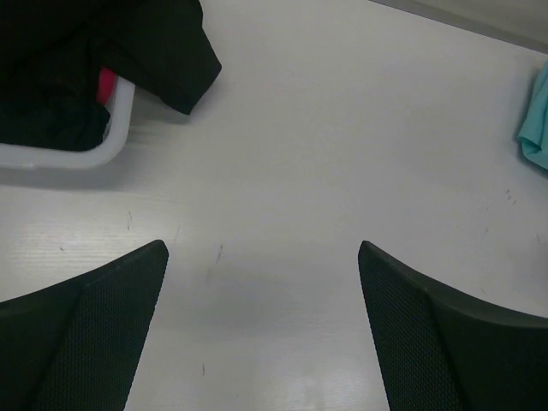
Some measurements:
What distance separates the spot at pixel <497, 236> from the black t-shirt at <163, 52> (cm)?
Approx. 54.6 cm.

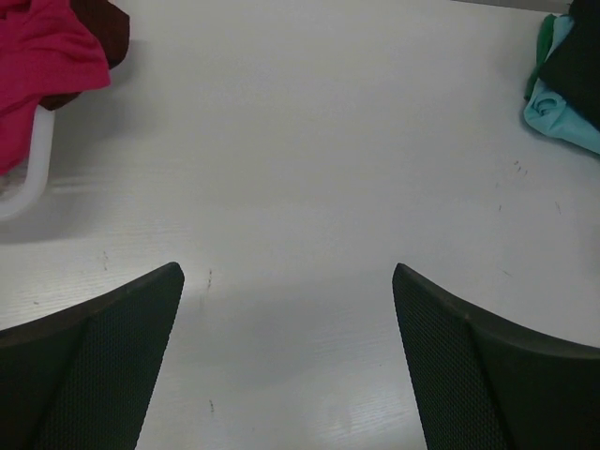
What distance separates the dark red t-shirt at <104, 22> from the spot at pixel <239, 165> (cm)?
Approx. 18.8 cm.

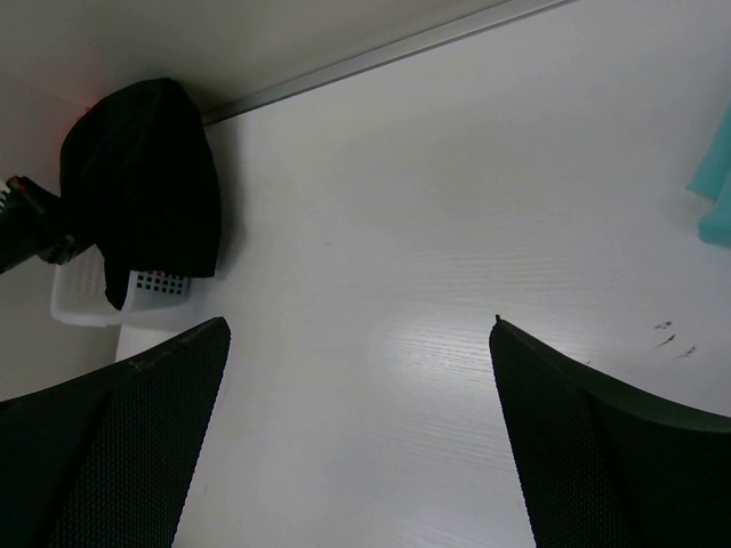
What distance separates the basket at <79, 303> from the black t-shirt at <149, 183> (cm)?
Approx. 28.5 cm.

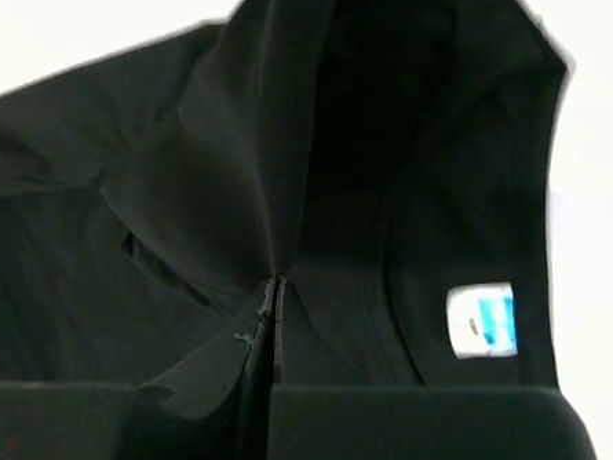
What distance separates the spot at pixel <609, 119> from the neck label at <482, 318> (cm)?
Approx. 8.6 cm.

